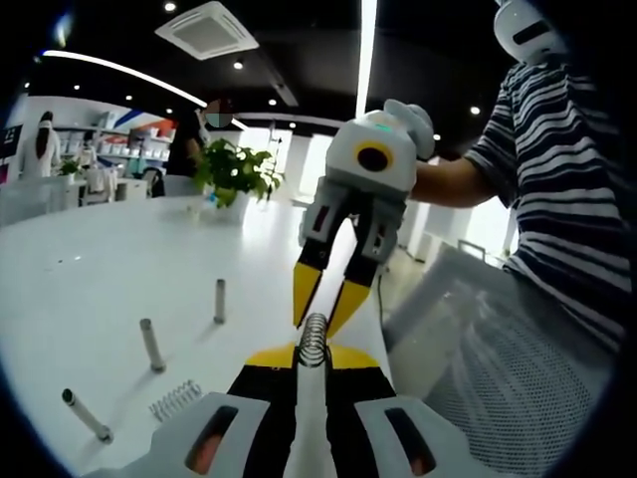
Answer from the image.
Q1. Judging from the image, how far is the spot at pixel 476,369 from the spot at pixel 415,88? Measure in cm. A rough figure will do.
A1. 366

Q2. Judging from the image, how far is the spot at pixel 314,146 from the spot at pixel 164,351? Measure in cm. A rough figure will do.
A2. 531

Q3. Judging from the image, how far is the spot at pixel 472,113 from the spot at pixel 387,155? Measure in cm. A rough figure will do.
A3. 391

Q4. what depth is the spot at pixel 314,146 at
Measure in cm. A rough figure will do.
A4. 479

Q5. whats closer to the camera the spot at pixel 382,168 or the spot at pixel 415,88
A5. spot at pixel 382,168

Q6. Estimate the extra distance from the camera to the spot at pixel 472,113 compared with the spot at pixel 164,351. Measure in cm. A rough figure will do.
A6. 204

